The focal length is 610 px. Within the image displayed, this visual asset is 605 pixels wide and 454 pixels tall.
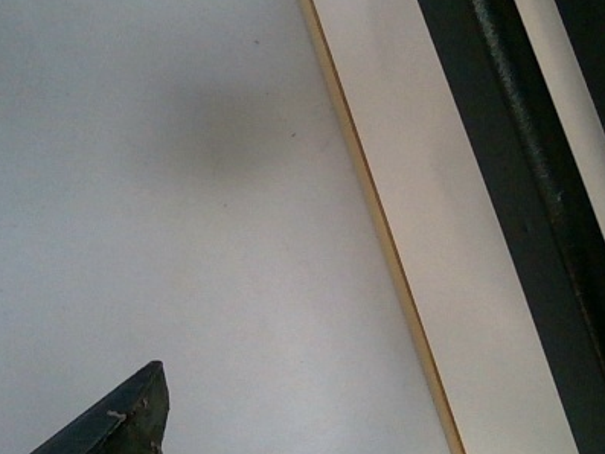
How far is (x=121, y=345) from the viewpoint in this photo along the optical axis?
0.220 m

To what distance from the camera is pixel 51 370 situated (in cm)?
21.5

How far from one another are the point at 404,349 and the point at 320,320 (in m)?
0.036

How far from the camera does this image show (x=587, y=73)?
0.303 feet

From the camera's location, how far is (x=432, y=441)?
232 mm

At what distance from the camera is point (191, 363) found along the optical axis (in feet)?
0.732

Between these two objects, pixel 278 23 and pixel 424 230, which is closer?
pixel 424 230

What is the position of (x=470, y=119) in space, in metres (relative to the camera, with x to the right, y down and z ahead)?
(0.025, -0.016, 0.088)

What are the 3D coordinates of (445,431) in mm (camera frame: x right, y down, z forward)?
(56, 81, 232)

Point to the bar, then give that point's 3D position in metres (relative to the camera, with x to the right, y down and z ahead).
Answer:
(526,255), at (0.032, 0.004, 0.084)

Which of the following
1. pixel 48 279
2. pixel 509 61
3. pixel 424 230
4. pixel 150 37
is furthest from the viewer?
pixel 150 37

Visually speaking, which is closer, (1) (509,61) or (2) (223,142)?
(1) (509,61)

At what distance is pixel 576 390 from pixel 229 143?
0.180 metres

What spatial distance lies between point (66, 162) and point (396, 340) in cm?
14.1

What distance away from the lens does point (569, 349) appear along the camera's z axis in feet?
0.268

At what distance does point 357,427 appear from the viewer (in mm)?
228

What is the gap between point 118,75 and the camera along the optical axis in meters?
0.239

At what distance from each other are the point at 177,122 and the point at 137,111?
15 millimetres
